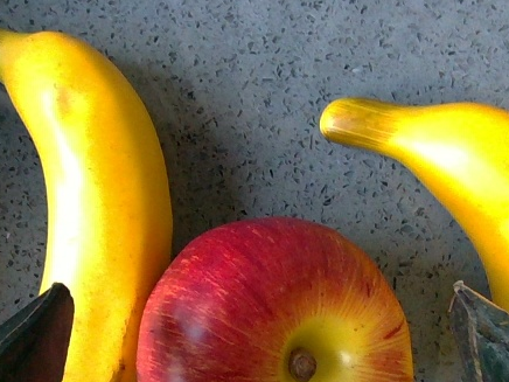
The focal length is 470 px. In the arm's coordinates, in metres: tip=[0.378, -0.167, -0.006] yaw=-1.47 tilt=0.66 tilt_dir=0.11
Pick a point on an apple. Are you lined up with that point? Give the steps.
Apple: pixel (274, 349)
Spot straight below the gripper: (255, 299)
Offset right in the picture: about 0.005 m
Offset up in the picture: about -0.011 m
Picture right, in the arm's axes = (cos(yaw), sin(yaw)) = (cos(-1.47), sin(-1.47)) = (0.101, -0.995)
Picture up, in the arm's axes = (-sin(yaw), cos(yaw)) = (0.995, 0.101)
Move = offset right * picture right + offset up * picture up = 0.005 * (0.101, -0.995) + (-0.011) * (0.995, 0.101) = (-0.010, -0.006) m
New position = tip + move = (0.378, -0.167) + (-0.010, -0.006) = (0.368, -0.173) m
Distance to move = sqrt((-0.010)^2 + (-0.006)^2) = 0.012 m
Lined up (within 0.02 m)? 0.012 < 0.02, so yes
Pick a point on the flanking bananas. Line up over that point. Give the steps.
Flanking bananas: pixel (93, 209)
Spot straight below the gripper: (255, 299)
Offset right in the picture: about -0.046 m
Offset up in the picture: about 0.024 m
Picture right, in the arm's axes = (cos(yaw), sin(yaw)) = (cos(-1.47), sin(-1.47)) = (0.101, -0.995)
Picture up, in the arm's axes = (-sin(yaw), cos(yaw)) = (0.995, 0.101)
Move = offset right * picture right + offset up * picture up = -0.046 * (0.101, -0.995) + 0.024 * (0.995, 0.101) = (0.019, 0.048) m
New position = tip + move = (0.378, -0.167) + (0.019, 0.048) = (0.397, -0.119) m
Distance to move = sqrt(0.019^2 + 0.048^2) = 0.052 m
Already lined up (within 0.02 m)? 0.052 >= 0.02, so no
